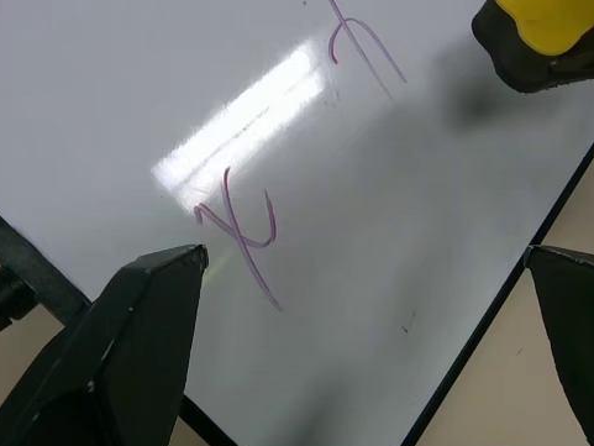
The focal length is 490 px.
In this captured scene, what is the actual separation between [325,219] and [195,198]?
46 millimetres

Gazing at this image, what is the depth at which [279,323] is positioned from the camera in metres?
0.159

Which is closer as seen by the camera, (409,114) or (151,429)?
(151,429)

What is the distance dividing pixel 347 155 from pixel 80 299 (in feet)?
0.331

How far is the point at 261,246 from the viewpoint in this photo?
162 millimetres

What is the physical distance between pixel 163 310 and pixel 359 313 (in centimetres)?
10.3

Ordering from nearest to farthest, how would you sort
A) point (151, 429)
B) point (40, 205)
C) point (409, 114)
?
point (151, 429) → point (40, 205) → point (409, 114)

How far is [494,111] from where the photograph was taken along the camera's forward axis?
0.212 meters

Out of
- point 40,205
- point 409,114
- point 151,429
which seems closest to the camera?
point 151,429

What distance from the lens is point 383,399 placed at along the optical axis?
0.169m

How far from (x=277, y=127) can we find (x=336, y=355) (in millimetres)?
81

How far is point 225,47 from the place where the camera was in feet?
0.558

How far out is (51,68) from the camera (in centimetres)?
14.6

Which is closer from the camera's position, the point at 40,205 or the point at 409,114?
the point at 40,205

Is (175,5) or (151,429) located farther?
(175,5)

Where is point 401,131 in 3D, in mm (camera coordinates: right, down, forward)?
(42, -37, 192)

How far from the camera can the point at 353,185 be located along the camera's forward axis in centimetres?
18.0

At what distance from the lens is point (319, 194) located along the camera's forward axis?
6.84 inches

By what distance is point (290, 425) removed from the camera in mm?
154

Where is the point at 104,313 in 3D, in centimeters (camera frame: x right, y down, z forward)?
(-2.7, 1.3, 7.0)

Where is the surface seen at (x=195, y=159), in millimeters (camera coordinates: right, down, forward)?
(-32, -20, 158)

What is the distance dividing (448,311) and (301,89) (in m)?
0.101

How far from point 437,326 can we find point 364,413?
43mm
